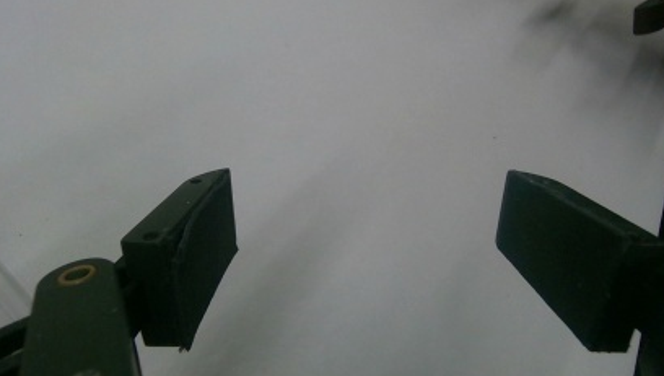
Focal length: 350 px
Looking at this photo, what's the depth of pixel x=415, y=170?
Options: 5.3 inches | 2.5 inches | 7.7 inches | 3.6 inches
-> 7.7 inches
How far back from pixel x=358, y=354 is pixel x=479, y=194 along the optical axis?
Options: 2.0 inches | 1.0 inches
-> 2.0 inches
distance from pixel x=415, y=170 to pixel x=347, y=267?
Options: 2.7 inches | 1.7 inches
-> 2.7 inches
Is the camera more than 20 inches away from pixel x=319, y=10?
Options: No | Yes
-> No
How far apart are pixel x=319, y=10 and pixel x=358, y=354 in real space, point to point?
Options: 5.5 inches | 8.3 inches
-> 8.3 inches
Pixel x=347, y=267 or pixel x=648, y=121, farther from camera?
Options: pixel x=347, y=267 | pixel x=648, y=121
-> pixel x=648, y=121
Range to pixel x=529, y=354?
Options: 12.6 inches | 6.5 inches
-> 6.5 inches
What is the true 3D distance from pixel x=529, y=354 to pixel x=648, y=121?
Options: 3.0 inches | 4.3 inches | 8.6 inches | 6.1 inches
-> 8.6 inches
